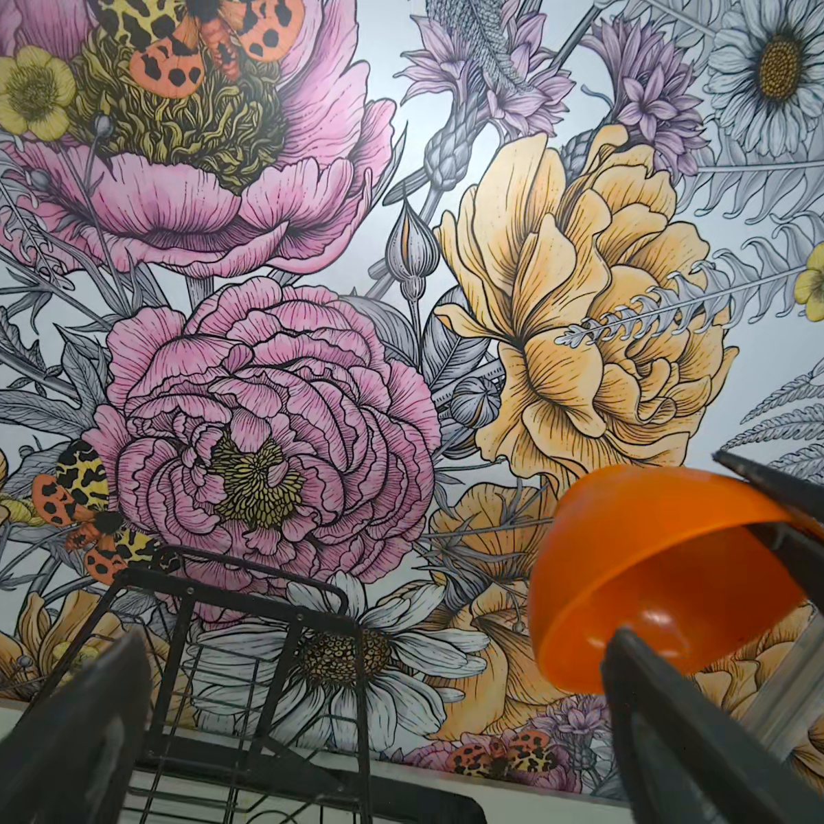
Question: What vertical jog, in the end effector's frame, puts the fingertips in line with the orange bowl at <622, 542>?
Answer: 0.026 m down

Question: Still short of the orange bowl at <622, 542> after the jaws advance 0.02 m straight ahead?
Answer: yes

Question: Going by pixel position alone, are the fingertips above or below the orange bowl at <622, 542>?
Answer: below

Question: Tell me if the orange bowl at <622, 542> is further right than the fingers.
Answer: yes

